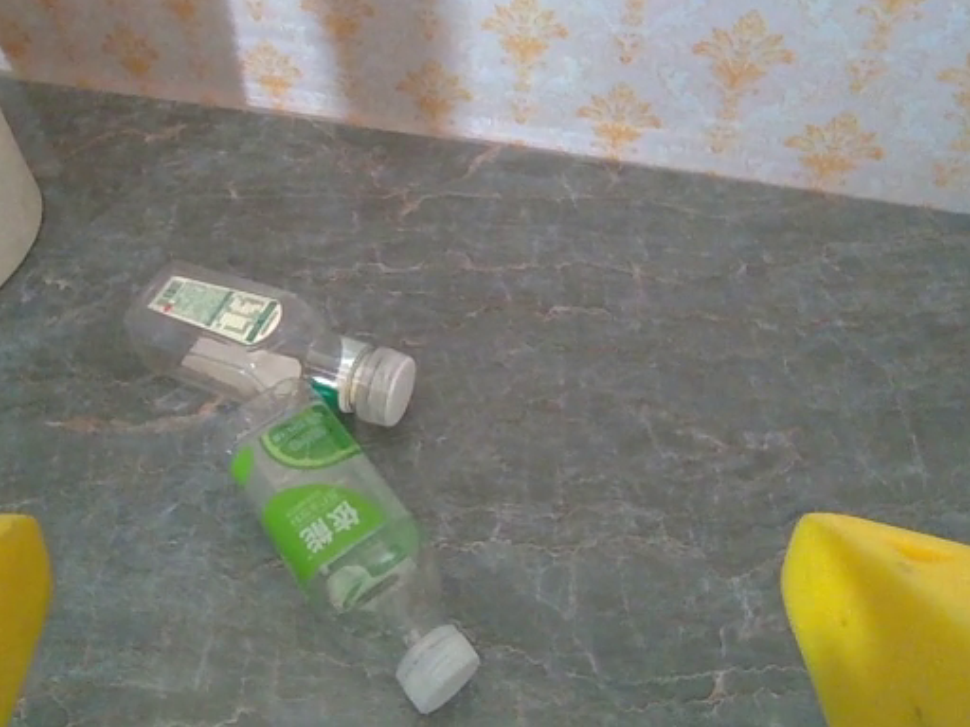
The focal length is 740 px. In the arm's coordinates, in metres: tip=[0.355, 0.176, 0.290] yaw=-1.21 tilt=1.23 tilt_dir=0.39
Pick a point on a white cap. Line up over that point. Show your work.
White cap: at (440, 663)
Going straight down, the gripper lands: below the picture
Gap right in the picture ≈ -0.011 m
Gap up in the picture ≈ 0.052 m
Picture right, in the arm's axes = (cos(yaw), sin(yaw)) = (cos(-1.21), sin(-1.21)) = (0.353, -0.936)
Picture up, in the arm's axes = (-sin(yaw), cos(yaw)) = (0.936, 0.353)
Move = gap right × picture right + gap up × picture up = -0.011 × (0.353, -0.936) + 0.052 × (0.936, 0.353) = (0.045, 0.029) m
Goal = tip + move = (0.355, 0.176) + (0.045, 0.029) = (0.400, 0.205) m
Distance to move = √(0.045² + 0.029²) = 0.054 m
Lined up already (within 0.02 m)? 0.054 ≥ 0.02, so no
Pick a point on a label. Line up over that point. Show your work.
Label: at (239, 315)
Going straight down, the gripper lands: below the picture
Gap right in the picture ≈ -0.114 m
Gap up in the picture ≈ 0.225 m
Picture right, in the arm's axes = (cos(yaw), sin(yaw)) = (cos(-1.21), sin(-1.21)) = (0.353, -0.936)
Picture up, in the arm's axes = (-sin(yaw), cos(yaw)) = (0.936, 0.353)
Move = gap right × picture right + gap up × picture up = -0.114 × (0.353, -0.936) + 0.225 × (0.936, 0.353) = (0.170, 0.186) m
Goal = tip + move = (0.355, 0.176) + (0.170, 0.186) = (0.525, 0.362) m
Distance to move = √(0.170² + 0.186²) = 0.252 m
Lined up already (within 0.02 m)? 0.252 ≥ 0.02, so no
